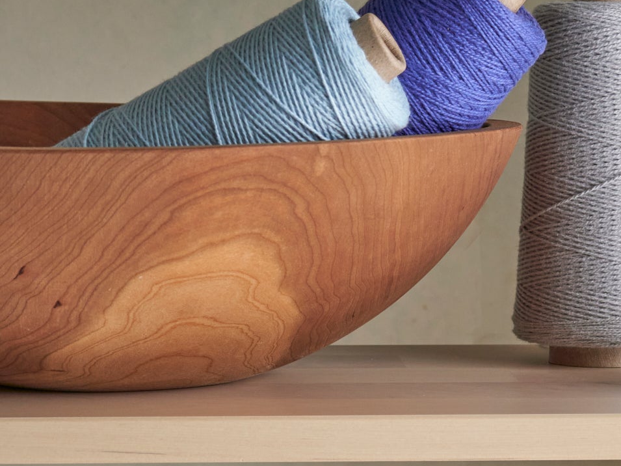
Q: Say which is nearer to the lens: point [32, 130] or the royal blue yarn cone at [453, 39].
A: The royal blue yarn cone at [453, 39].
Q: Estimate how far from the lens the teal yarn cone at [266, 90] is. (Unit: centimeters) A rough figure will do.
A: 117 centimeters.
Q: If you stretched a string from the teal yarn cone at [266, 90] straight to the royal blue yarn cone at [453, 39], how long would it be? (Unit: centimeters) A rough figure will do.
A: 11 centimeters.
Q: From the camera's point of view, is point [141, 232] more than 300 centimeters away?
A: No.
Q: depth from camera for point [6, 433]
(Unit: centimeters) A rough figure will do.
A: 118 centimeters.
